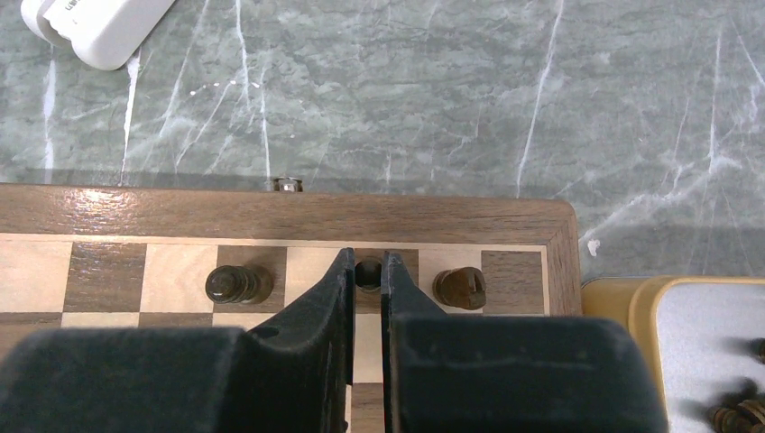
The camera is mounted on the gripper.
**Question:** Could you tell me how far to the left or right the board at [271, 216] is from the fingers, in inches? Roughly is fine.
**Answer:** From here, 2 in left.

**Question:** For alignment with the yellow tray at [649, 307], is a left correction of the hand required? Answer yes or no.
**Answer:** no

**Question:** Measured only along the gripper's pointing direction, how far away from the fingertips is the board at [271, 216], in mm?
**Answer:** Around 34 mm forward.

